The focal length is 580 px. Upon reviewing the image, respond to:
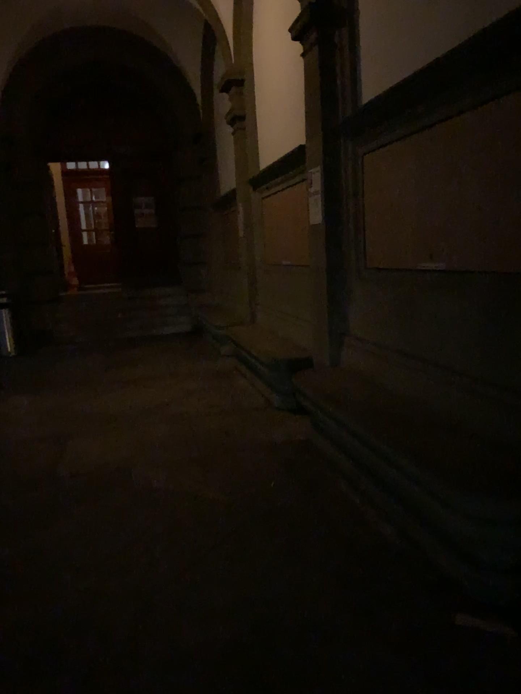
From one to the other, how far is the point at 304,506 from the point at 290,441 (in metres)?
1.06

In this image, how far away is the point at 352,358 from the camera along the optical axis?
4.33 metres

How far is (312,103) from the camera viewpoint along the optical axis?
14.4 feet

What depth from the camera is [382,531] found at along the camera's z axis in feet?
9.23

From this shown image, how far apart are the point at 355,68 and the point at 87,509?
340 cm

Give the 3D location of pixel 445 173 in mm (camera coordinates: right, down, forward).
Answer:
(954, -853, 2980)

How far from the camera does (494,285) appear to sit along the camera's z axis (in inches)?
105

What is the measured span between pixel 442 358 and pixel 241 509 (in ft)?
4.49

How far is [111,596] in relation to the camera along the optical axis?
8.05 feet

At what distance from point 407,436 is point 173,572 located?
1.25 metres

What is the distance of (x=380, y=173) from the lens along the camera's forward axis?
3.71 meters

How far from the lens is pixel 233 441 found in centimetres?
428

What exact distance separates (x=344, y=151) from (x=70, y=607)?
10.9ft

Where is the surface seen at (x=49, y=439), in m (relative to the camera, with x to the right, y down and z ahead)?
(-1.69, 0.80, 4.64)

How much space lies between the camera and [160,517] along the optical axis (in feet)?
10.3

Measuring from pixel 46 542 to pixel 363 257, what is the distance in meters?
2.68

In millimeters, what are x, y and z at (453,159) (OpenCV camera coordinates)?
(967, -897, 2895)

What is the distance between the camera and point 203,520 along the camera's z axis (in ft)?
10.1
